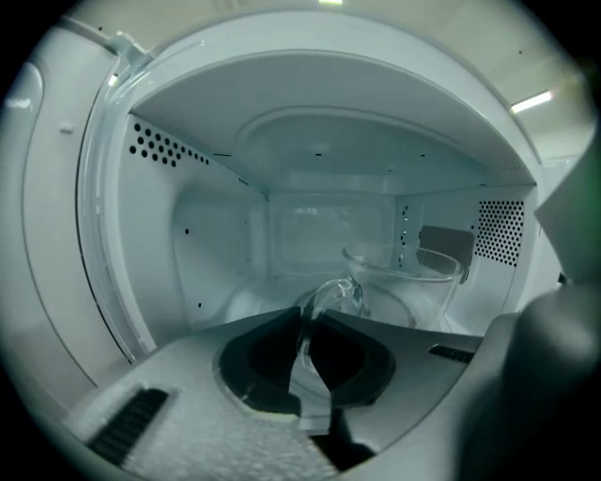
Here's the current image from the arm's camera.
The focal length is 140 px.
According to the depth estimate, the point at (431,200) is 0.189 m from the camera.
